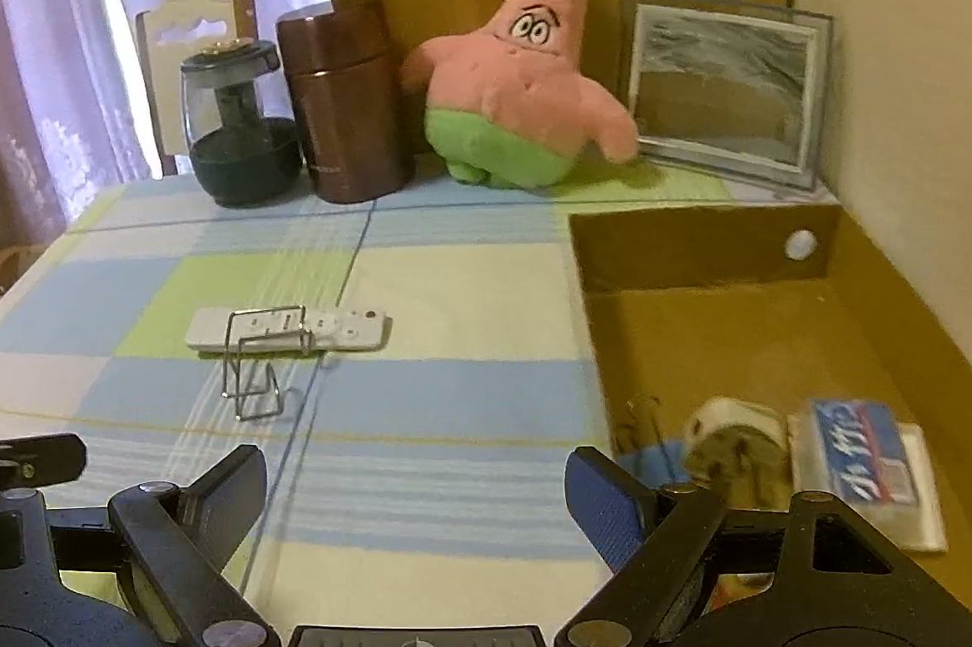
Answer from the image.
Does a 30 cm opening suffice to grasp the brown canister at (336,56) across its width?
Yes
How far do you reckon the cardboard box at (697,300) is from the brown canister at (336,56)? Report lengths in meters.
Somewhere around 0.378 m.
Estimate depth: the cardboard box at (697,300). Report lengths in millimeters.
The depth is 405 mm.
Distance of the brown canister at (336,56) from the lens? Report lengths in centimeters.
Approximately 54.0 cm.
